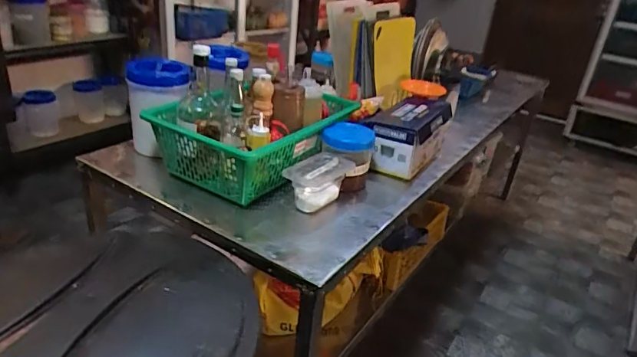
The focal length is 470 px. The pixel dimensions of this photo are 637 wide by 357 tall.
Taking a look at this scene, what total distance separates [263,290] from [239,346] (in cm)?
60.8

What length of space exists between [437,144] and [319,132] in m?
0.411

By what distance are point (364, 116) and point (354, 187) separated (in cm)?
42.6

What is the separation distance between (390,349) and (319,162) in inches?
32.41

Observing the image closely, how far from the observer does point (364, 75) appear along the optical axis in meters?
1.431

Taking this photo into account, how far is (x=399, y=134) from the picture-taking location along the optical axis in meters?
1.309

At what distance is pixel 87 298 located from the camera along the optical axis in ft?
2.726

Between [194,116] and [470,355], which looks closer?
[194,116]

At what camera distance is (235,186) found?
1.230 m

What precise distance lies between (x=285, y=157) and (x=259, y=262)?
32.8 centimetres

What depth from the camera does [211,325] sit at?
0.830 metres

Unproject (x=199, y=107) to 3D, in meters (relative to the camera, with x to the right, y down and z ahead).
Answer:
(-0.344, -0.205, 1.351)

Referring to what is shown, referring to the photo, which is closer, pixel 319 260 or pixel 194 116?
pixel 319 260

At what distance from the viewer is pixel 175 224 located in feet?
3.814

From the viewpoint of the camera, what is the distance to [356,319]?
4.649 ft

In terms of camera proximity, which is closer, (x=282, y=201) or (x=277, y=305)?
(x=282, y=201)

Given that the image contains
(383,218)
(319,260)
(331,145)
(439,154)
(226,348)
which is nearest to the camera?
(226,348)

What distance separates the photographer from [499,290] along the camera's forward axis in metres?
2.126

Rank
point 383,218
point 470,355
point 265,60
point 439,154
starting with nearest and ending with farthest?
point 383,218 < point 439,154 < point 470,355 < point 265,60

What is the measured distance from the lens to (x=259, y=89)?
1.403m

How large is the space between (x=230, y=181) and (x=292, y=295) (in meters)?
0.387

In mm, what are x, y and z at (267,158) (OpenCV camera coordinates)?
(-127, -51, 1172)

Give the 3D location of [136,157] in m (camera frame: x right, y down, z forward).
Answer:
(-0.596, -0.069, 1.533)
